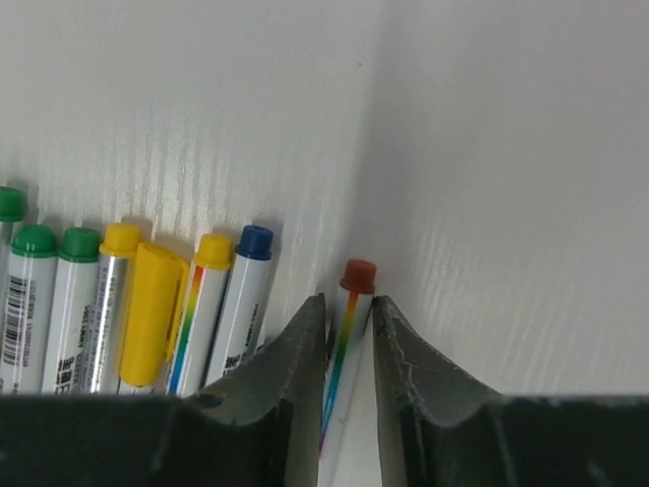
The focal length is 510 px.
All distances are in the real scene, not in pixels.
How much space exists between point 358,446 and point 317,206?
0.081m

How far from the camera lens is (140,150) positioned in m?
0.145

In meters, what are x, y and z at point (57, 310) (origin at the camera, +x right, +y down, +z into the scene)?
(-0.076, 0.019, 0.147)

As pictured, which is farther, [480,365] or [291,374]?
[480,365]

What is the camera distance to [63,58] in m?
0.141

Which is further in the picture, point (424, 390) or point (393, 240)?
point (393, 240)

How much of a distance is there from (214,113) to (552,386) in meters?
0.134

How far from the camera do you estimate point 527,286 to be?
0.496 feet

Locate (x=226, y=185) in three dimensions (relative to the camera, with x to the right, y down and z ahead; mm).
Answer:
(-28, -17, 147)

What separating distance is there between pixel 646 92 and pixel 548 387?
0.309 ft

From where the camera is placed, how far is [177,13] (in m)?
0.137

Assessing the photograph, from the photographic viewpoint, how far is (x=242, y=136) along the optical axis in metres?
0.144

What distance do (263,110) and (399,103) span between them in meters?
0.038

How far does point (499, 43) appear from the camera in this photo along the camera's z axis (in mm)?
137

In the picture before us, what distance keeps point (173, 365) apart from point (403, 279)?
7.3cm

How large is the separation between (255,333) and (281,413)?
0.086 metres

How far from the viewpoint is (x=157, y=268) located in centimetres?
14.4

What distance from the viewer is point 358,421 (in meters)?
0.163

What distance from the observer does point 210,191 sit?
0.147 meters

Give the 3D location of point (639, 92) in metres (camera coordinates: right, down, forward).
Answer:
(0.090, -0.043, 0.139)

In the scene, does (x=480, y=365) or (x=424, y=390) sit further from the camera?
(x=480, y=365)
